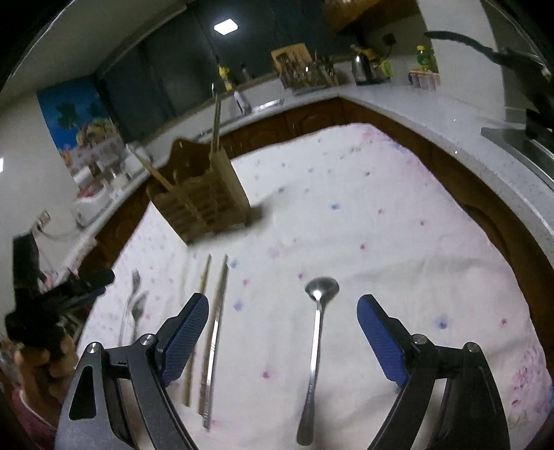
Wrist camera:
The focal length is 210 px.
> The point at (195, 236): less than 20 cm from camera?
nope
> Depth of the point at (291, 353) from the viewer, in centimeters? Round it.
It's 18 cm away.
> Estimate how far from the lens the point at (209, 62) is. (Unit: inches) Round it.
About 54 in from the camera.
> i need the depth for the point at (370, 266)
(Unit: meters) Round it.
I'd estimate 0.22 m.
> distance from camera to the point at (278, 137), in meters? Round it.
Estimated at 1.24 m.
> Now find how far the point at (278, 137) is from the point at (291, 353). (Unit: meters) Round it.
That's roughly 1.29 m.
